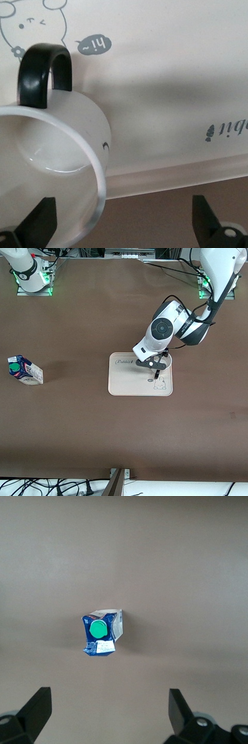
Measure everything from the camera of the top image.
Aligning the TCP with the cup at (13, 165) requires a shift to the left.
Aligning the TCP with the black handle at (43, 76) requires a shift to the left.
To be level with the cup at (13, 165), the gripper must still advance 0.018 m.
